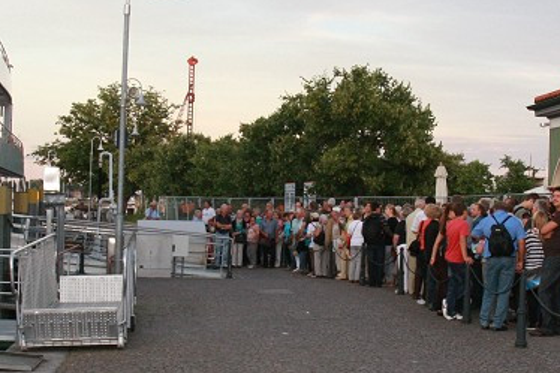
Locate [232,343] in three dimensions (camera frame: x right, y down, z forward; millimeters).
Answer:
(-563, 1884, 12828)

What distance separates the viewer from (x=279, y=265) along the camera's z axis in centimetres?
2961

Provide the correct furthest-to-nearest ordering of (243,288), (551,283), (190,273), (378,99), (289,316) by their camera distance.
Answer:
1. (378,99)
2. (190,273)
3. (243,288)
4. (289,316)
5. (551,283)

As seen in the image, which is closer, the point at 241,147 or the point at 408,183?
the point at 408,183

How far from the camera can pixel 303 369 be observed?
10.9m

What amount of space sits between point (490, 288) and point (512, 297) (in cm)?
196

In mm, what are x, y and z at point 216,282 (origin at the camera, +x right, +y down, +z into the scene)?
(-1394, 2107, 23562)

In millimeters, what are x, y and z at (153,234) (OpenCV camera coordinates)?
(-3168, 1207, 26975)

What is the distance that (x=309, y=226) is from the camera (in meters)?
26.4

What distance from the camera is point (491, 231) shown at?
45.5ft

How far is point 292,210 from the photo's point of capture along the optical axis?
29587mm

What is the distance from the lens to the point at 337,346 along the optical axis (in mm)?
12643

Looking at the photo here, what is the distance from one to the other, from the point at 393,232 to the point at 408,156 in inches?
1460

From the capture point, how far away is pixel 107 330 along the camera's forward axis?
1198 centimetres

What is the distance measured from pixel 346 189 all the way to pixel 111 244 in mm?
43932

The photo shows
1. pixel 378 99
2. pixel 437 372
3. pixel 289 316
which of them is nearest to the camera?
pixel 437 372

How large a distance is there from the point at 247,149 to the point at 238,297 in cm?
5567

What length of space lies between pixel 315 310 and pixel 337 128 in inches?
1711

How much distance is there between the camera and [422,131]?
5992cm

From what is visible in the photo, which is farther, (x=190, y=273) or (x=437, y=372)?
(x=190, y=273)

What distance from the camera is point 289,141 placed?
66708 millimetres

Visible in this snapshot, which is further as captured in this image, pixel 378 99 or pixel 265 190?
pixel 265 190

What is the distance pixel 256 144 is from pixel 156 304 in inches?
2226
